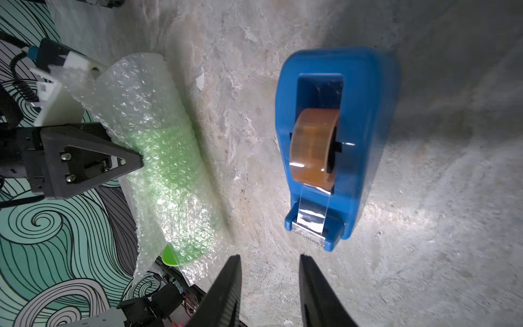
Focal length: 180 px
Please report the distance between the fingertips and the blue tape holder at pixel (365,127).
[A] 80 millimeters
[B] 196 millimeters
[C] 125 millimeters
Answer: A
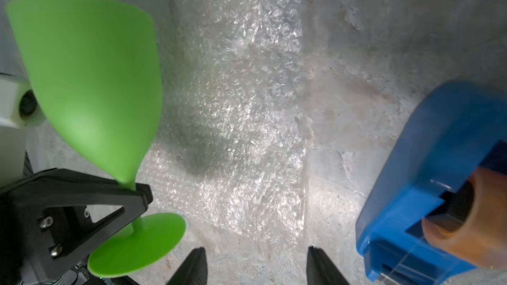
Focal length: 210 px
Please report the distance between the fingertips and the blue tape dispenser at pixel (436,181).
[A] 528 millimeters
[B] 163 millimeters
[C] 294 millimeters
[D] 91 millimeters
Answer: D
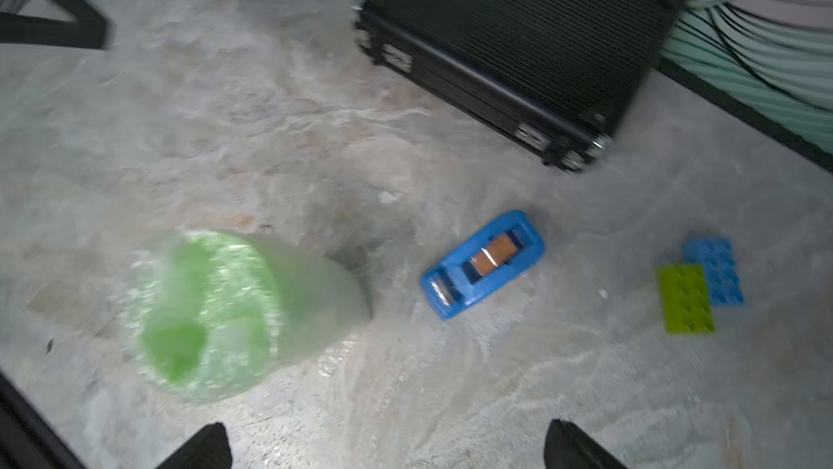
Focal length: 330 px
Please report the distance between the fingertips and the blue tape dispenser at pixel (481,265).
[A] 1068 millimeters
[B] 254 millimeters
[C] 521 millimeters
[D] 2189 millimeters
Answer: B
